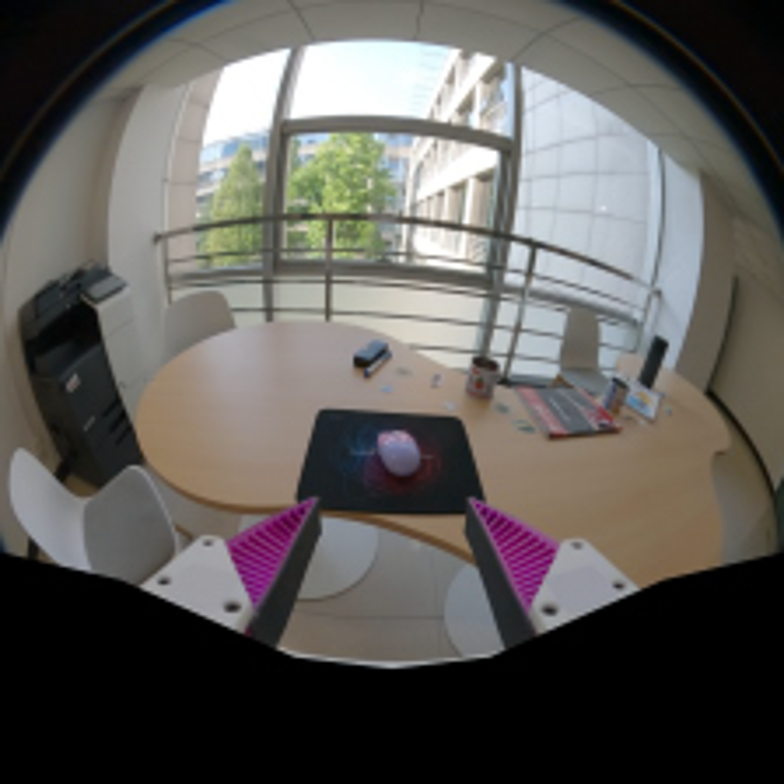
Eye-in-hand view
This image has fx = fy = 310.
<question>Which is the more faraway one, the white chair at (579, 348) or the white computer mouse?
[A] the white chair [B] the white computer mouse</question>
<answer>A</answer>
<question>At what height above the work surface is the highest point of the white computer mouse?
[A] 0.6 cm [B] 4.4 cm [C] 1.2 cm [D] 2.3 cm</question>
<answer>B</answer>
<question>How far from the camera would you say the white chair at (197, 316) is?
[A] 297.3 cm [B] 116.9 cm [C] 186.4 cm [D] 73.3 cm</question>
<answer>B</answer>
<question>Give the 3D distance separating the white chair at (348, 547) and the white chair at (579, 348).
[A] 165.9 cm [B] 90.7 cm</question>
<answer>A</answer>
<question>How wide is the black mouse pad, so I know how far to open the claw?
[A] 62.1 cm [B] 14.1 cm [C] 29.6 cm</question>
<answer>C</answer>
